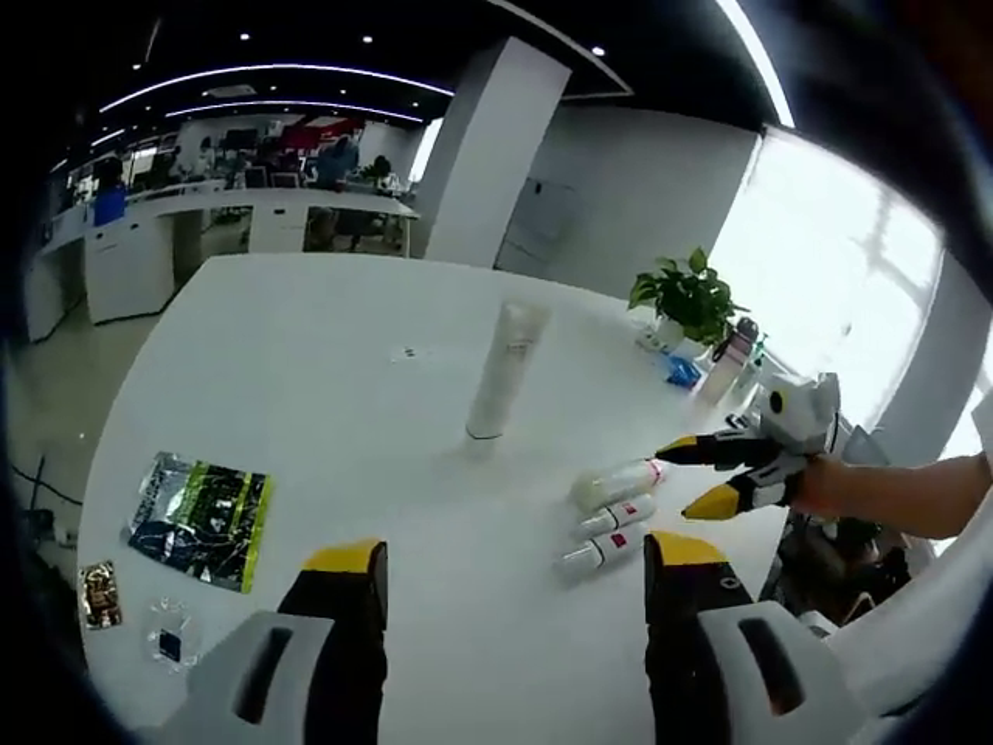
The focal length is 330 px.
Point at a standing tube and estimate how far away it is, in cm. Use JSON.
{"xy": [505, 370], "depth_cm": 30.5}
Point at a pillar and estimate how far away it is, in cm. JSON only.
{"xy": [478, 155], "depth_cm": 212.1}
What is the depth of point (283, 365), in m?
0.369
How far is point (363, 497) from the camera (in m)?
0.272
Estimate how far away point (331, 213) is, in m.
2.454
